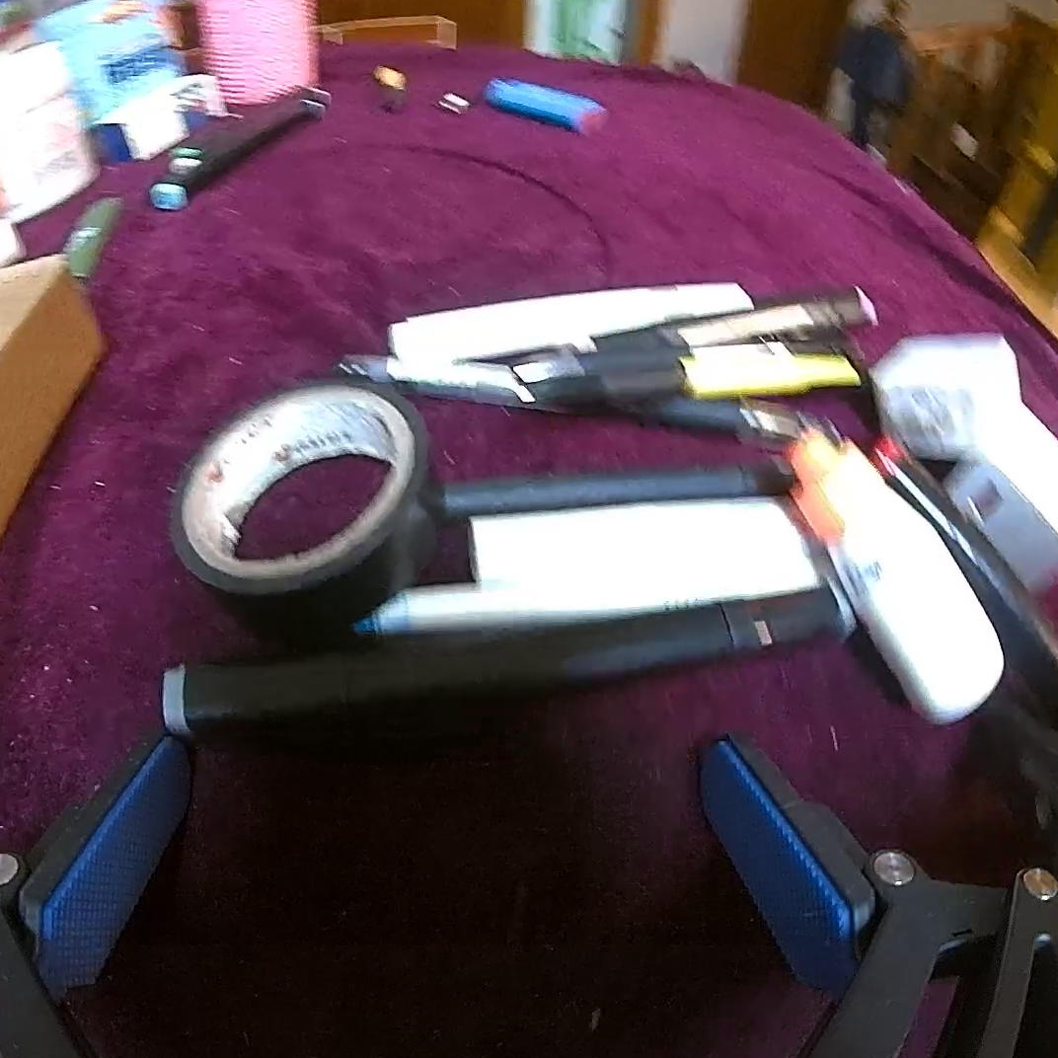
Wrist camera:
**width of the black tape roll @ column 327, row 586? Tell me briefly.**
2.1 inches, roughly.

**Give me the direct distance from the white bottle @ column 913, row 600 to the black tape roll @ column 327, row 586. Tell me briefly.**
4.8 inches or so.

